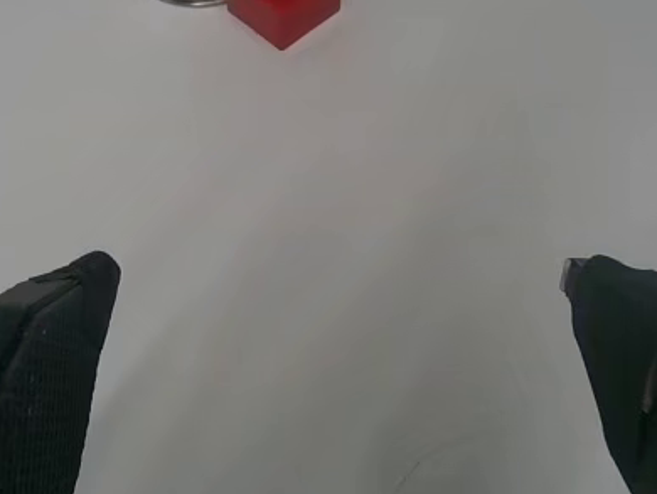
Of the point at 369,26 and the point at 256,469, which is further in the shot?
the point at 369,26

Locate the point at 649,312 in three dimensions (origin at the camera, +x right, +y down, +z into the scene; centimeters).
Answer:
(3.8, 0.8, 8.1)

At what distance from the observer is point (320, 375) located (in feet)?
0.603

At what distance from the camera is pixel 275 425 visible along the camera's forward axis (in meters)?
0.178

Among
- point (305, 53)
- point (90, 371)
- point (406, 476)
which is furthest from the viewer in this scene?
point (305, 53)

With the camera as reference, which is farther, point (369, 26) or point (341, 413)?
point (369, 26)

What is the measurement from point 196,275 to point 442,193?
0.261 ft

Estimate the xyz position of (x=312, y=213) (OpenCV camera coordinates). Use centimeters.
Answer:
(-0.5, -1.1, 20.7)

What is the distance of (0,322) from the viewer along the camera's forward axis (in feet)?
0.235

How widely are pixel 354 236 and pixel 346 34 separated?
0.083 meters

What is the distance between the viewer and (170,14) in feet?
0.809

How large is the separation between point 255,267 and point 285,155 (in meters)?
0.041

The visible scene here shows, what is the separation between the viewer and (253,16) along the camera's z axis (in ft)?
0.787

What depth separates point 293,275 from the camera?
0.648 ft

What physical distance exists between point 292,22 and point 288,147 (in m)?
0.050

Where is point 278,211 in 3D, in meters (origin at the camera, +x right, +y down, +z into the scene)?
(-0.016, -0.011, 0.207)

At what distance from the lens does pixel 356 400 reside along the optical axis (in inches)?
7.11

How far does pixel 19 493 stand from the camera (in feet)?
0.218

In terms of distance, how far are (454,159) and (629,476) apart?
0.141m

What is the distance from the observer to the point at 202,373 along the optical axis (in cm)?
18.4

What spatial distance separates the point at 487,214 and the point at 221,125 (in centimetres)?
9.2

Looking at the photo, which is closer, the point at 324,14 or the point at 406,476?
the point at 406,476

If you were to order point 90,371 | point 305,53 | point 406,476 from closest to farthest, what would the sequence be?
point 90,371 < point 406,476 < point 305,53
